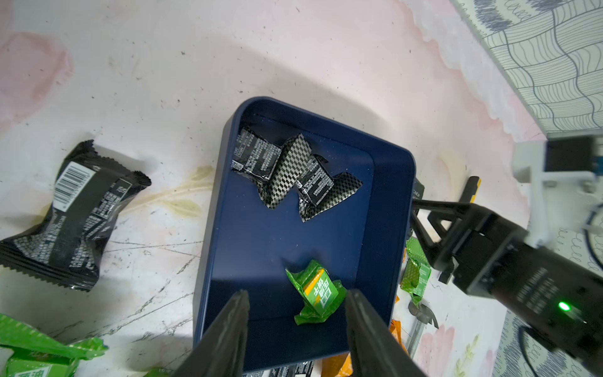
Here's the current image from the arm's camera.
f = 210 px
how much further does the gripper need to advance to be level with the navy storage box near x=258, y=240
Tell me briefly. 10.0cm from the fingertips.
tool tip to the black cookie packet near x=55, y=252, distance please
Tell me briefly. It measures 15.1cm.
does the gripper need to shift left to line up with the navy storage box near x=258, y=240 Yes.
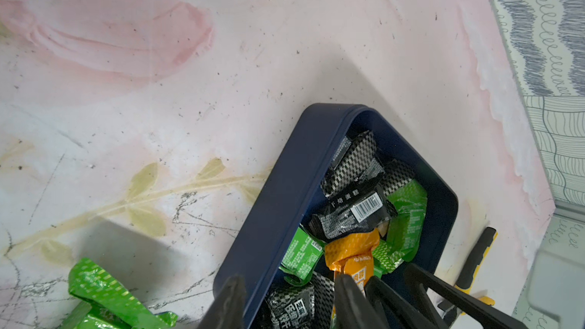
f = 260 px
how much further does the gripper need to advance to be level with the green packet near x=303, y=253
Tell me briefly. 9.7cm from the fingertips.
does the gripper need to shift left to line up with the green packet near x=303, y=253 No.
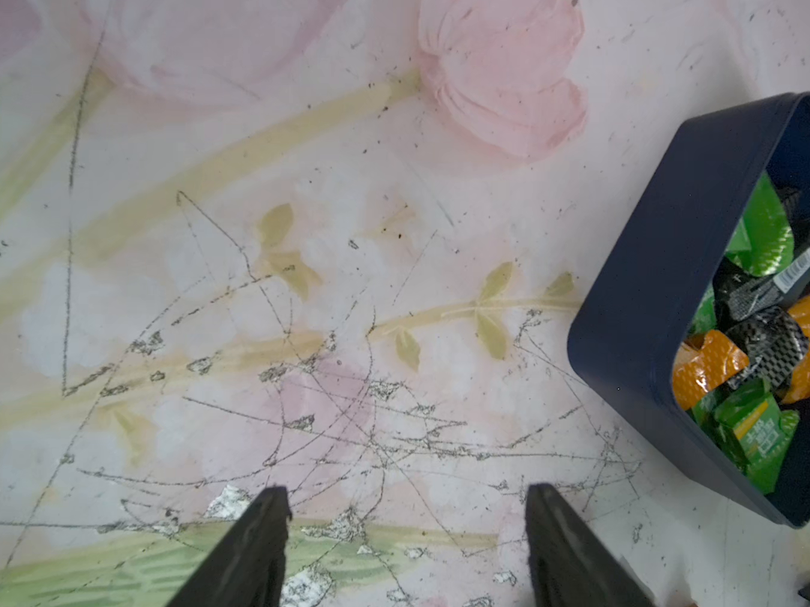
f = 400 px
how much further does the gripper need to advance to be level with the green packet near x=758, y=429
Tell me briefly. 12.2cm from the fingertips.
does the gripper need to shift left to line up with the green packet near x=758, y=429 No.
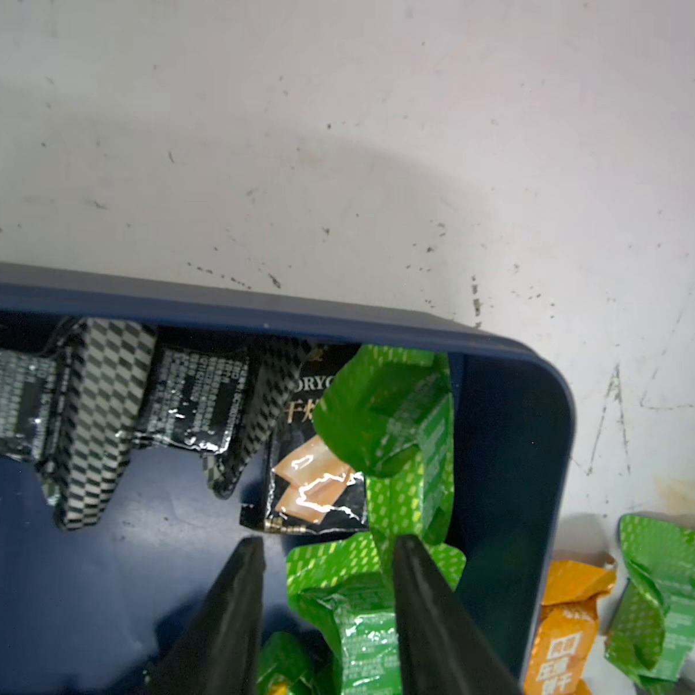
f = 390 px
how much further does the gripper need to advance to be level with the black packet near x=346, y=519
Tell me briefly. 3.6cm from the fingertips.
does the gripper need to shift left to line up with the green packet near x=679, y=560 No.
